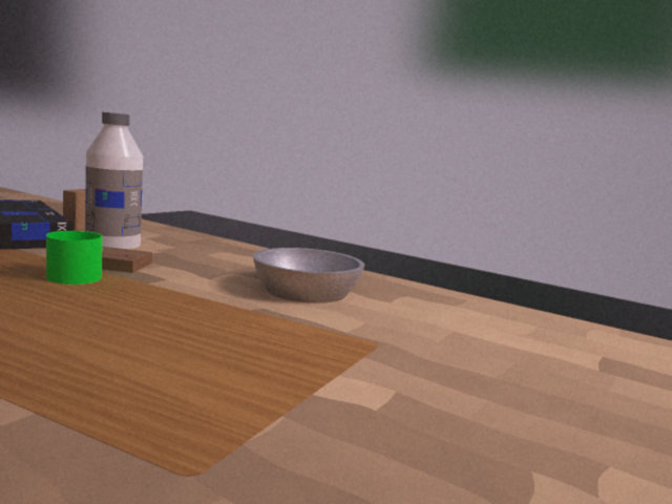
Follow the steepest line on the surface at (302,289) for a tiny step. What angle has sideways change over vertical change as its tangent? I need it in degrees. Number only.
27

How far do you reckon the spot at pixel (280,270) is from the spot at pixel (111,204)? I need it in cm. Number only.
26.0

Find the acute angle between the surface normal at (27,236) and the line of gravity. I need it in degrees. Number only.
90

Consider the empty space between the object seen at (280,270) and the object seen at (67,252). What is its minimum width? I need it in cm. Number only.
13.9

